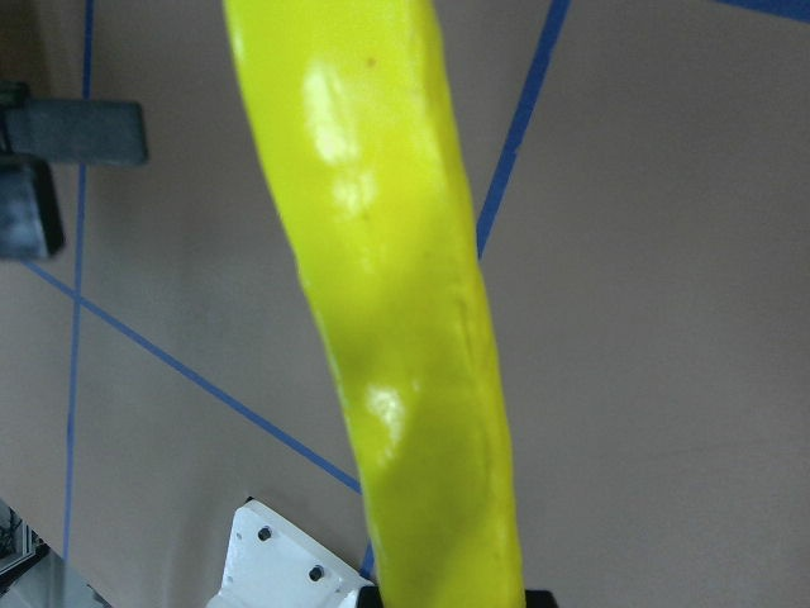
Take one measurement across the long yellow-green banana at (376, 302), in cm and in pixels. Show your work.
True size ≈ 3.6 cm
Endpoints: (314, 314), (481, 283)
Size in the image = sqrt((481 - 314)^2 + (314 - 283)^2) = 170 px
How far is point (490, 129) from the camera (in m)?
0.351
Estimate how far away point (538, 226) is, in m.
0.350
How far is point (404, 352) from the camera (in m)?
0.116
